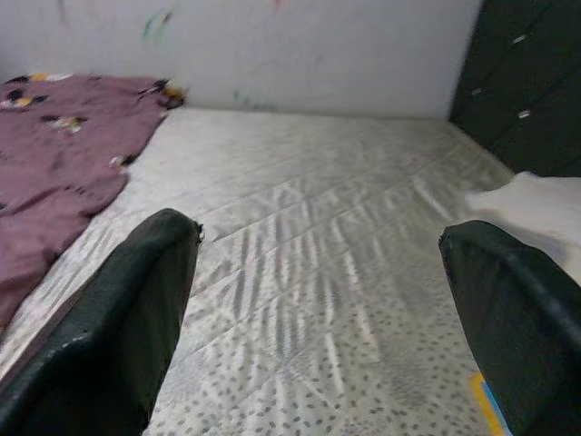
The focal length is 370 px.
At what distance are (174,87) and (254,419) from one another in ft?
4.077

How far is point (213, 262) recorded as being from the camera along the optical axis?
67.9 cm

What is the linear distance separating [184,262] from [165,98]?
1.395m

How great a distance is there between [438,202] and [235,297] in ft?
1.927

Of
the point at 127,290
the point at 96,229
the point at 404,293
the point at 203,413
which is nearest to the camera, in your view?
the point at 127,290

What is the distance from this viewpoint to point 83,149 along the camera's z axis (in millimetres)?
990

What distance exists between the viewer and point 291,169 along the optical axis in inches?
40.34

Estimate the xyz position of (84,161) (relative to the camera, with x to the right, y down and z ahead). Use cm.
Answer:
(-52.2, -13.3, 93.4)

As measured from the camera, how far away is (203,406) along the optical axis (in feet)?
1.483

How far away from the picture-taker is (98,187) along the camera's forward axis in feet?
2.766

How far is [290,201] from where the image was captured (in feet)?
2.889

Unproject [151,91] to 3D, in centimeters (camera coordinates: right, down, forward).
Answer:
(-50.4, -44.2, 133.1)

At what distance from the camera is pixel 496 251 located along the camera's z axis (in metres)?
0.079

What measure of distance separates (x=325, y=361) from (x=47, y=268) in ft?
1.590

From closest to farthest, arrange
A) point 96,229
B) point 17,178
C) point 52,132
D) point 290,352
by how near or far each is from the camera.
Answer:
1. point 290,352
2. point 96,229
3. point 17,178
4. point 52,132

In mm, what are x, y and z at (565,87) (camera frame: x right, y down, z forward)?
(686, -316, 927)

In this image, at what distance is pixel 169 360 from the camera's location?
8.5cm

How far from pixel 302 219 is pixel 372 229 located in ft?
0.505

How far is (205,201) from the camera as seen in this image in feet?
2.805

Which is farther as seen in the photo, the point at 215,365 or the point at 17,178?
the point at 17,178

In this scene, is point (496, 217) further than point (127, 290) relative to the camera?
Yes

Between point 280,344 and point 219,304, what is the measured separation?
12.2 cm

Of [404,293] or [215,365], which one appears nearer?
[215,365]
